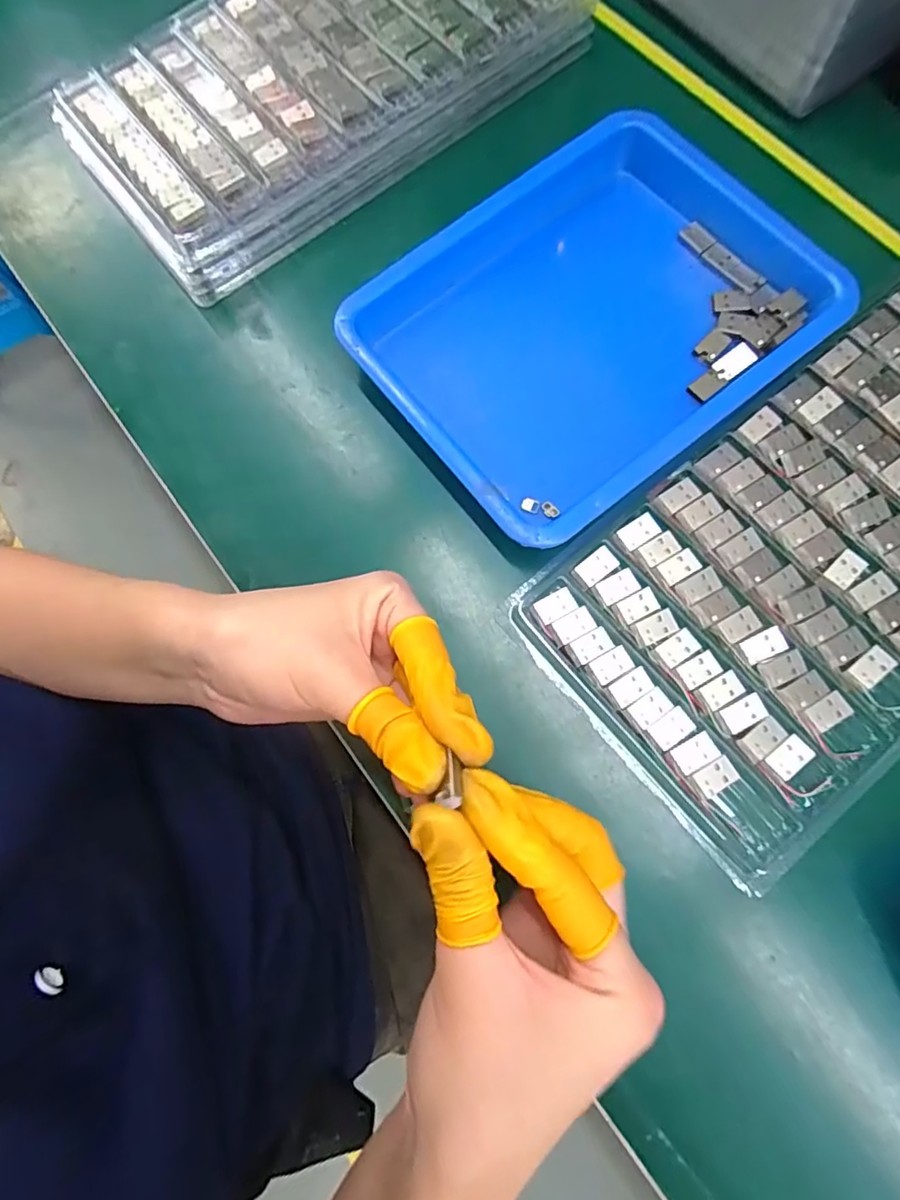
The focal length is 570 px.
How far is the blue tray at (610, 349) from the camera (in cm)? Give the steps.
Endpoints: (427, 447), (754, 195)
Actual size ≈ 21.9 cm
Apparent size = √((754 − 427)² + (447 − 195)²) = 413 px
Depth = focal length × actual size ÷ apparent size = 570 × 21.9 ÷ 413 = 30.2 cm
